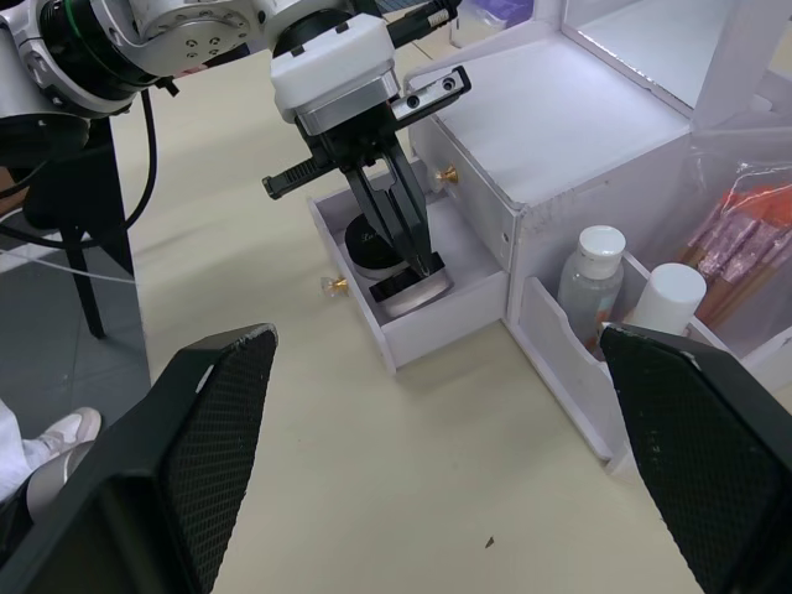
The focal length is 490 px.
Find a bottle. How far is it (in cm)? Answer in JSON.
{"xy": [592, 272], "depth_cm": 26.1}
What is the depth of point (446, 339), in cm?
34.0
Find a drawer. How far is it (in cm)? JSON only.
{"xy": [474, 303], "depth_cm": 32.1}
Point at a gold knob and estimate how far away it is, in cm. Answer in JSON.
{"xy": [449, 176], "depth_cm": 31.6}
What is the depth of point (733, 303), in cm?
30.7
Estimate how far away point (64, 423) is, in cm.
104.9
